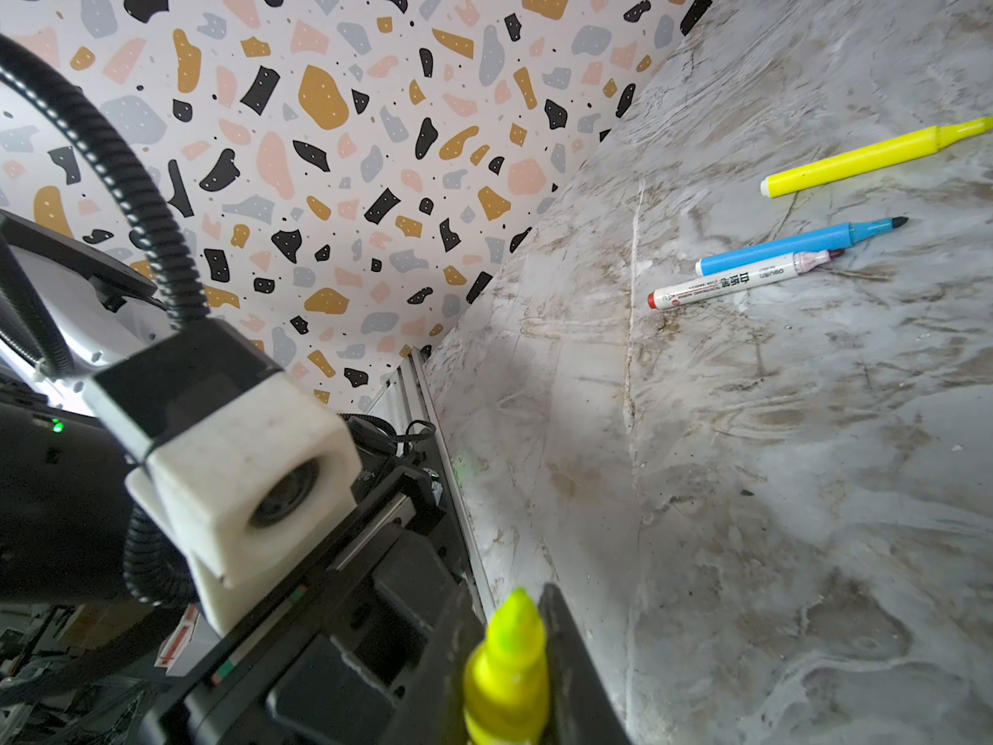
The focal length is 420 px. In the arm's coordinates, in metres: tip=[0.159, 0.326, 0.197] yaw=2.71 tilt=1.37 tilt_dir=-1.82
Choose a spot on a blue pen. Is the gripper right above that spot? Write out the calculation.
Blue pen: pixel (838, 236)
Going straight down, the gripper lands at: (772, 725)
Error right in the image ≈ 0.148 m
Error up in the image ≈ 0.209 m
Image right, in the arm's axes = (cos(yaw), sin(yaw)) = (cos(2.71), sin(2.71)) = (-0.908, 0.418)
Image up, in the arm's axes = (-sin(yaw), cos(yaw)) = (-0.418, -0.908)
Move = error right * image right + error up * image up = 0.148 * (-0.908, 0.418) + 0.209 * (-0.418, -0.908) = (-0.222, -0.128) m
New position = tip + move = (0.159, 0.326) + (-0.222, -0.128) = (-0.063, 0.198) m
Distance to move = sqrt((-0.222)^2 + (-0.128)^2) = 0.256 m
Lined up (within 0.02 m)? 0.256 >= 0.02, so no
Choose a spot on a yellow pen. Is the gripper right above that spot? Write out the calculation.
Yellow pen: pixel (921, 143)
Going straight down, the gripper lands at: (772, 725)
Error right in the image ≈ 0.211 m
Error up in the image ≈ 0.240 m
Image right, in the arm's axes = (cos(yaw), sin(yaw)) = (cos(2.71), sin(2.71)) = (-0.908, 0.418)
Image up, in the arm's axes = (-sin(yaw), cos(yaw)) = (-0.418, -0.908)
Move = error right * image right + error up * image up = 0.211 * (-0.908, 0.418) + 0.240 * (-0.418, -0.908) = (-0.292, -0.130) m
New position = tip + move = (0.159, 0.326) + (-0.292, -0.130) = (-0.133, 0.196) m
Distance to move = sqrt((-0.292)^2 + (-0.130)^2) = 0.320 m
Lined up (within 0.02 m)? 0.320 >= 0.02, so no
